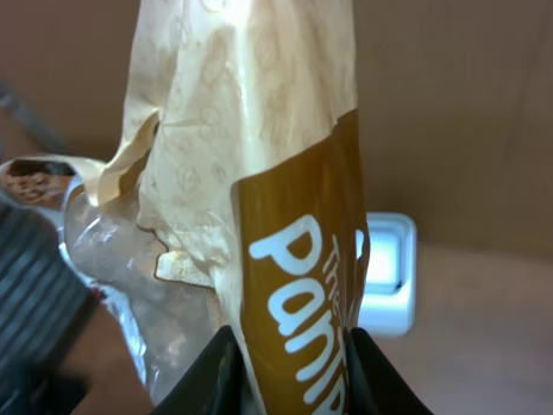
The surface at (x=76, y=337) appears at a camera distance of 599 millimetres.
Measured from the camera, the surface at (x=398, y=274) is 441 millimetres away.
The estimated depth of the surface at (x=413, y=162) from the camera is 442 millimetres.
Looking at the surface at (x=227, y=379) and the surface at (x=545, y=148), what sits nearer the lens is the surface at (x=227, y=379).
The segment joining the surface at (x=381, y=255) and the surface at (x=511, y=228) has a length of 174 millimetres.
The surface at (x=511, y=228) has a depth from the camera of 468 millimetres.
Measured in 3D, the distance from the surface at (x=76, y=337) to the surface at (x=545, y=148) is 664 millimetres.
